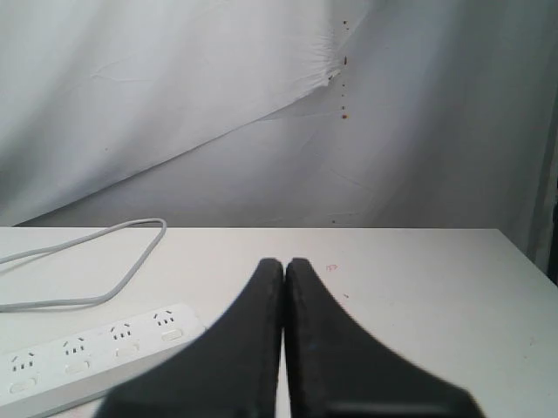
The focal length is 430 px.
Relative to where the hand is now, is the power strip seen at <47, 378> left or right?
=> Left, judging by the image.
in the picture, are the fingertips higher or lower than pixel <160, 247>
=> In the picture, the fingertips appear lower than pixel <160, 247>.
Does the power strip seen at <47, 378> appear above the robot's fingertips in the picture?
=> No.
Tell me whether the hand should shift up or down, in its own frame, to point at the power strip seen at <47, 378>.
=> Go down.
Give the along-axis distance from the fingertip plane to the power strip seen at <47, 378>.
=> The power strip seen at <47, 378>: 7.5 inches.
